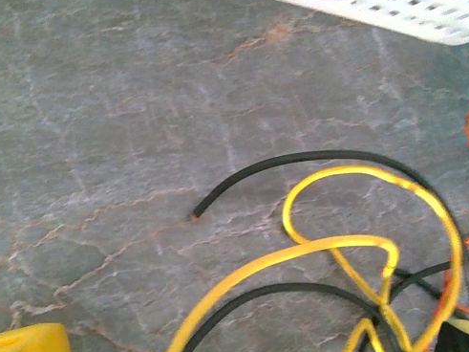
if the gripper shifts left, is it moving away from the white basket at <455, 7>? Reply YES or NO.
YES
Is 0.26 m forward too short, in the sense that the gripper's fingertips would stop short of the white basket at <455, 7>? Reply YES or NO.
NO
